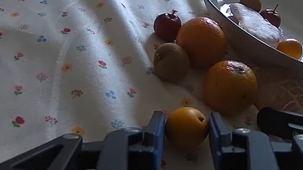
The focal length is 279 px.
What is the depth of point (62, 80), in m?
0.169
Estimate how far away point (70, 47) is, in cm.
19.0
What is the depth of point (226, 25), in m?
0.234
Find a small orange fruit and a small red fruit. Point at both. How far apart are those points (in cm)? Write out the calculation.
Small orange fruit: pixel (186, 126), depth ~ 14.3 cm
Small red fruit: pixel (167, 26), depth ~ 23.6 cm
Offset across the image ~ 6.4 cm
Depth offset = 23.6 - 14.3 = 9.3 cm
Total distance = sqrt(offset across the image**2 + depth offset**2) = sqrt(6.4**2 + 9.3**2) = 11.3 cm
